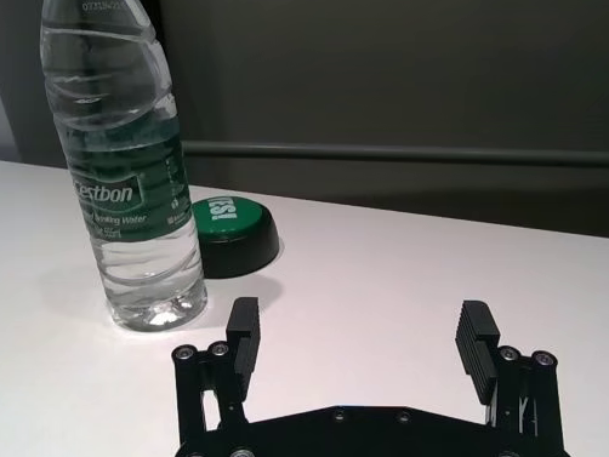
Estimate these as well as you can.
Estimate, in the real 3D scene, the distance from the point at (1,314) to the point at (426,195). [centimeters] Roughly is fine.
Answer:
77
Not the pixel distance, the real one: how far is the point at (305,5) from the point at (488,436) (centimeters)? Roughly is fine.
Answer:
82
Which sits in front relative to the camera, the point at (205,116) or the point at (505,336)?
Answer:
point at (505,336)
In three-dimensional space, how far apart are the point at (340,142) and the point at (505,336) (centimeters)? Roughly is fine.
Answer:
67
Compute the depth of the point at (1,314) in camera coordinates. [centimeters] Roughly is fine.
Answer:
32
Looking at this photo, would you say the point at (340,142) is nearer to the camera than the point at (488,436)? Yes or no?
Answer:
no
